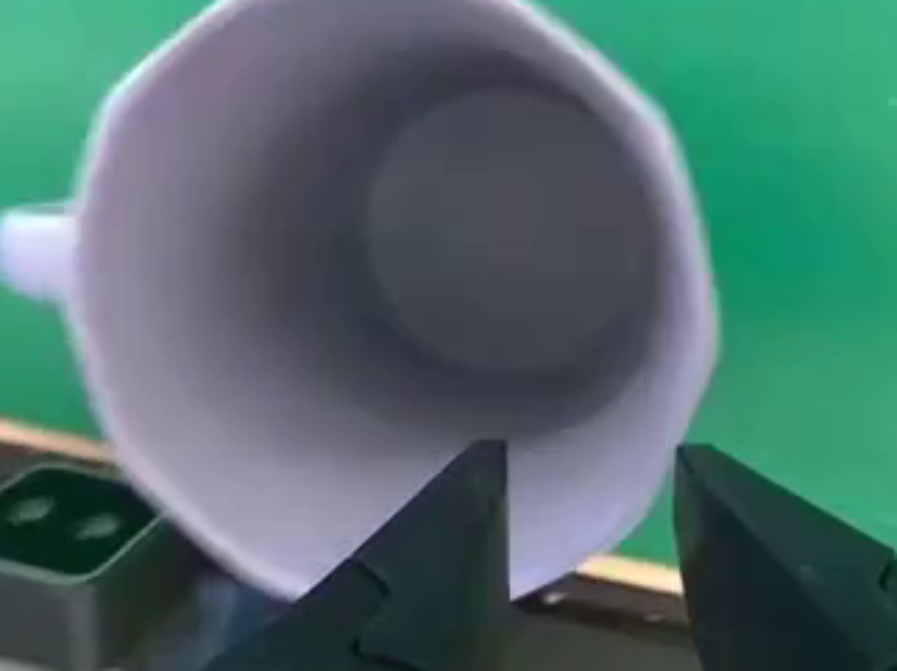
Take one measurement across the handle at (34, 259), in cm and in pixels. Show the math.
Physical size ~ 1.4 cm
Edges: (34, 210), (34, 299)
Apparent size = 299 - 210 = 89 px
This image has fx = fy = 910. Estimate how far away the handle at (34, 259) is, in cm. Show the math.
Depth = focal length * physical size / apparent size = 910 * 1.4 / 89 = 14.3 cm
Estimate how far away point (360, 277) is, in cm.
19.2
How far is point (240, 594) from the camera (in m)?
0.23
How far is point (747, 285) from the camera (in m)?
0.20
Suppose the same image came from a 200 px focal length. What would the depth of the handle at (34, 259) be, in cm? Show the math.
Depth = focal length * physical size / apparent size = 200 * 1.4 / 89 = 3.1 cm
